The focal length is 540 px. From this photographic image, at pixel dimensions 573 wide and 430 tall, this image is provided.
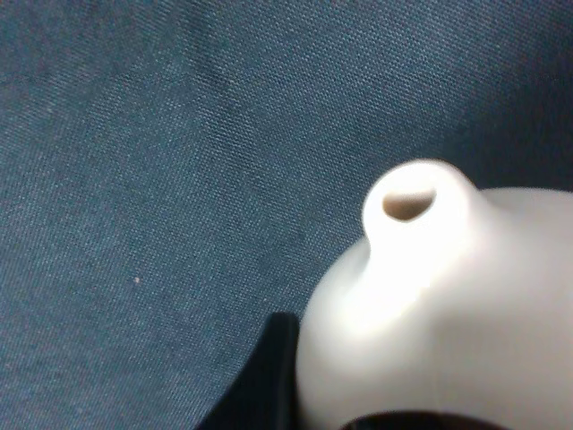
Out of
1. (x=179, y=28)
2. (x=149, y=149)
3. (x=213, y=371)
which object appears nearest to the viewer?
(x=179, y=28)

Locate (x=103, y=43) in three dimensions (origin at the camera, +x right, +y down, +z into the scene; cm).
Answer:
(-8.4, -7.8, 24.6)

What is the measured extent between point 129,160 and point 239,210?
0.059 metres

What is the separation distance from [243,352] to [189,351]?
3.0 centimetres

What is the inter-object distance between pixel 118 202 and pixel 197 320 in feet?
0.253

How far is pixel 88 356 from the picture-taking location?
12.21 inches

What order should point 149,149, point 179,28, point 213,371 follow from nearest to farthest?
point 179,28, point 149,149, point 213,371

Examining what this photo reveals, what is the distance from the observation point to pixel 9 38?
0.804 ft

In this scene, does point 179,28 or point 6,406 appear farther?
point 6,406

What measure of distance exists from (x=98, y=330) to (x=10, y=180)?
3.65 inches

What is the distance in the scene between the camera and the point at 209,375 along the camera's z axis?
0.314 m

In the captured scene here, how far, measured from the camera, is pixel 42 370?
0.314 meters

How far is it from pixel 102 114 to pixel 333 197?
0.386ft

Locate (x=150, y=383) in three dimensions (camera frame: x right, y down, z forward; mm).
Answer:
(-81, 96, 317)

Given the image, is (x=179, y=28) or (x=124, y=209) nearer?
(x=179, y=28)

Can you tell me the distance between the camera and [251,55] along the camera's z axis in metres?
0.247

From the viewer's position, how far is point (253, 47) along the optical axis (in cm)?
24.6

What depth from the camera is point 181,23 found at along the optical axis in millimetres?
242

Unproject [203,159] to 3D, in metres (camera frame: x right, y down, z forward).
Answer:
(-0.043, -0.029, 0.266)

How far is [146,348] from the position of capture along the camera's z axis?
1.009 feet

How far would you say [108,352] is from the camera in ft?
1.014

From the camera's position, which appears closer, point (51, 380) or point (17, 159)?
point (17, 159)

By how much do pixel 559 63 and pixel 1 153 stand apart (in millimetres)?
265
